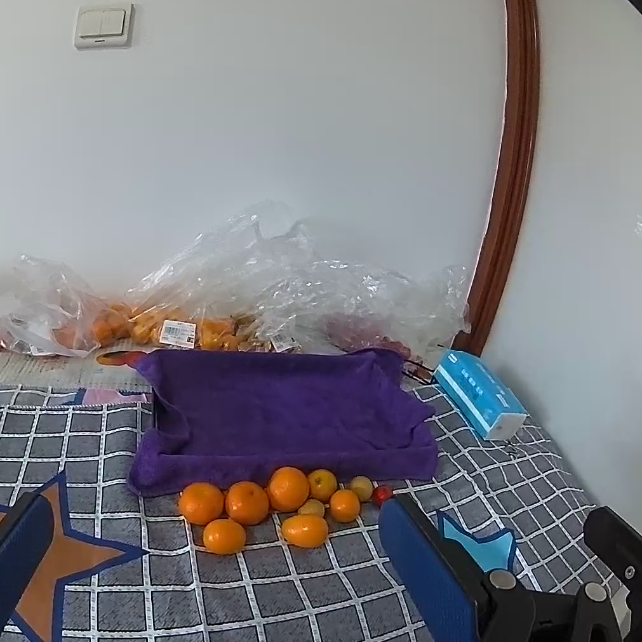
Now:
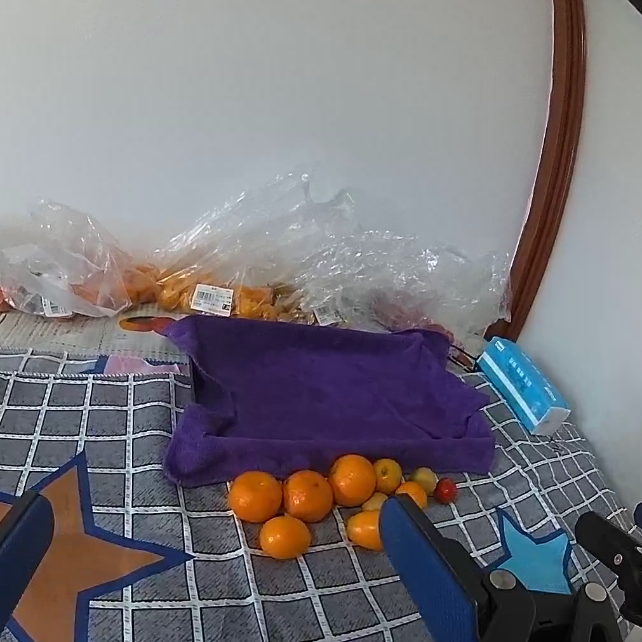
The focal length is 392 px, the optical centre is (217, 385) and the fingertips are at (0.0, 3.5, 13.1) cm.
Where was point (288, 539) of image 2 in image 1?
[225, 538]
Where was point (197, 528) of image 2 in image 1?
[153, 529]
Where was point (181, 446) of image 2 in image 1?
[141, 464]
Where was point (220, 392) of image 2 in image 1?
[178, 417]
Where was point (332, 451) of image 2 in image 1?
[272, 464]
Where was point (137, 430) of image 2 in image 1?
[108, 452]
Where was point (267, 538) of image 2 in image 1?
[207, 537]
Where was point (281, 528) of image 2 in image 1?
[220, 528]
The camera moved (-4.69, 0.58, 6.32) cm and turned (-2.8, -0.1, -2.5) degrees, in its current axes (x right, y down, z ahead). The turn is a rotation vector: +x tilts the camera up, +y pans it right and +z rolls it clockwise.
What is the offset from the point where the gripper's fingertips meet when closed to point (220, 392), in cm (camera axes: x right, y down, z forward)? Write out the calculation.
Match in image 1: (178, 417)
Lens distortion: small
Corrected for the turn = (178, 417) rotated by (2.8, 0.1, 2.5) degrees = (178, 396)
Parallax in x = 178 − 220 = -42 px
Pixels from centre = 178 − 217 = -39 px
Depth = (focal length × move right − pixels from centre × move ahead) ÷ parallax = (392 × (-4.69) − (-39) × 6.32) ÷ (-42) = (-1838.48 − (-246.48)) ÷ (-42) = -1592 ÷ (-42) = 37.9 cm
Right of the camera = (x − centre x) × depth ÷ focal length = (220 − 217) × 37.9 ÷ 392 = 0.3 cm
Down from the camera = (y − centre y) × depth ÷ focal length = (392 − 385) × 37.9 ÷ 392 = 0.7 cm
From the fingertips = (right, down, depth) − fingertips = (0.3, 0.7, 37.9) − (0.0, 3.5, 13.1) = (0.3, -2.8, 24.8) cm
Between the fingers? no
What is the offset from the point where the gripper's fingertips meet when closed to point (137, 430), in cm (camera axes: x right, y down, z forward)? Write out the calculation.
Match in image 1: (108, 452)
Lens distortion: too large to triangulate
Depth ≈ 33.7 cm
Right of the camera ≈ -7.0 cm
Down from the camera ≈ 4.0 cm
From the fingertips = (right, down, depth) − fingertips = (-7.0, 4.0, 33.7) − (0.0, 3.5, 13.1) = (-7.0, 0.5, 20.6) cm
Between the fingers? no
